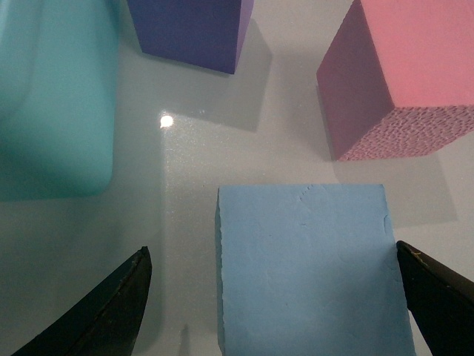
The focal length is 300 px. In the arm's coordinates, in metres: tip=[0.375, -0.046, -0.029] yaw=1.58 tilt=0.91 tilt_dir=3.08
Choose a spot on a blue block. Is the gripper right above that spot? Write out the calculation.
Blue block: at (309, 285)
Going straight down, the gripper lands at: (262, 244)
Error right in the image ≈ 0.014 m
Error up in the image ≈ -0.013 m
Image right, in the arm's axes = (cos(yaw), sin(yaw)) = (cos(1.58), sin(1.58)) = (-0.009, 1.000)
Image up, in the arm's axes = (-sin(yaw), cos(yaw)) = (-1.000, -0.009)
Move = error right · image right + error up · image up = 0.014 · (-0.009, 1.000) + (-0.013) · (-1.000, -0.009) = (0.013, 0.014) m
New position = tip + move = (0.375, -0.046) + (0.013, 0.014) = (0.388, -0.032) m
Length of the move = √(0.013² + 0.014²) = 0.019 m
Lined up (within 0.02 m)? 0.019 < 0.02, so yes
